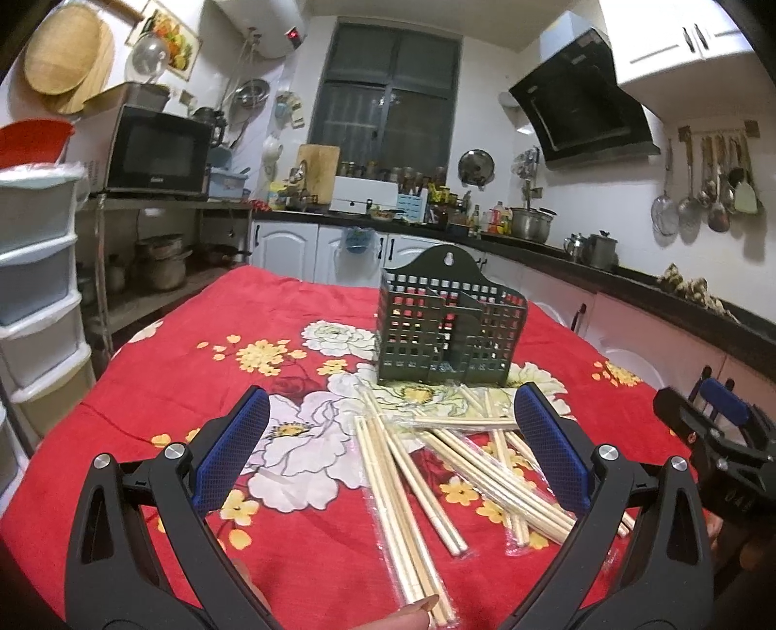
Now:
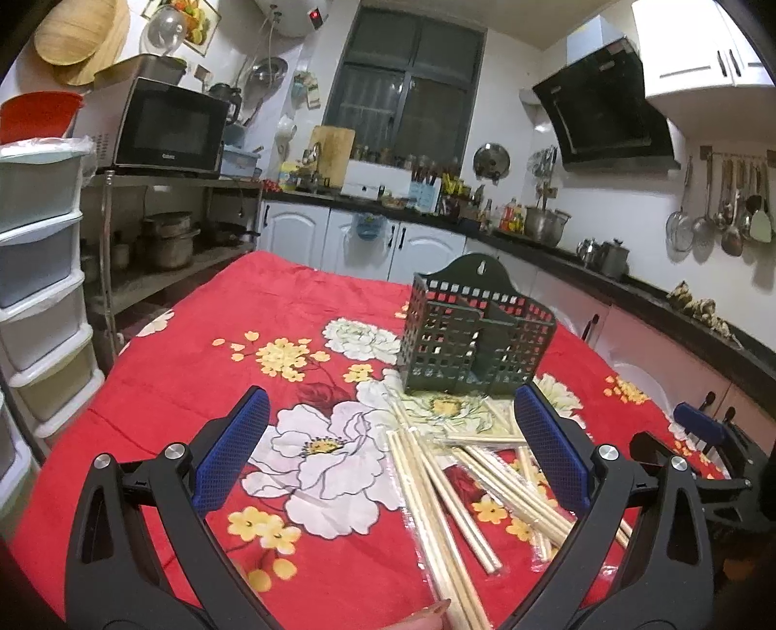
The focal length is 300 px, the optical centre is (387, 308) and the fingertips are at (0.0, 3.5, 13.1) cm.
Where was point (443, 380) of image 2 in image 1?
[415, 370]
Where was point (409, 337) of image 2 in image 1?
[379, 330]
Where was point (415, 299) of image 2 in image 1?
[382, 293]
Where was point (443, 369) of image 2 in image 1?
[414, 359]
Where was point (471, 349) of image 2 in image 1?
[445, 340]
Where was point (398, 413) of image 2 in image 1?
[368, 401]
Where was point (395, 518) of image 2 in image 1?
[354, 496]
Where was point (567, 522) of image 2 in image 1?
[547, 504]
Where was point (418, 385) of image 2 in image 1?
[391, 375]
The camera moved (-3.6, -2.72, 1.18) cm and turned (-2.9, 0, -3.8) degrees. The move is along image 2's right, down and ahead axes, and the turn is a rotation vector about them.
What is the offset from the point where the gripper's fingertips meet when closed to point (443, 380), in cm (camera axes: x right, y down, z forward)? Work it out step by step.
Same point in image 1: (415, 370)
Lens distortion: small
Corrected for the turn = (415, 370) rotated by (2.9, 0, 3.8) degrees = (411, 356)
Disparity in x = 411 − 443 = -32 px
Pixels from centre = 411 − 387 = 24 px
Depth = (focal length × move right − pixels from centre × move ahead) / disparity = (300 × (-3.6) − 24 × 1.18) / (-32) = (-1080 − 28.32) / (-32) = -1108.32 / (-32) = 34.6 cm
Right of the camera ≈ 6.7 cm
Down from the camera ≈ 8.6 cm
Offset = (right, down, depth) − fingertips = (6.7, 8.6, 34.6) − (0.0, 3.5, 13.1) = (6.7, 5.1, 21.5) cm
Between the fingers? no
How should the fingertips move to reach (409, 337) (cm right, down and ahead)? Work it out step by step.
Same point in image 1: (379, 330)
Lens distortion: small
Corrected for the turn = (379, 330) rotated by (2.9, 0, 3.8) degrees = (378, 314)
Disparity in x = 378 − 409 = -31 px
Pixels from centre = 378 − 387 = -9 px
Depth = (focal length × move right − pixels from centre × move ahead) / disparity = (300 × (-3.6) − (-9) × 1.18) / (-31) = (-1080 − (-10.62)) / (-31) = -1069.38 / (-31) = 34.5 cm
Right of the camera = (x − centre x) × depth / focal length = (409 − 387) × 34.5 / 300 = 2.5 cm
Down from the camera = (y − centre y) × depth / focal length = (337 − 308) × 34.5 / 300 = 3.3 cm
Offset = (right, down, depth) − fingertips = (2.5, 3.3, 34.5) − (0.0, 3.5, 13.1) = (2.5, -0.2, 21.4) cm
Between the fingers? no
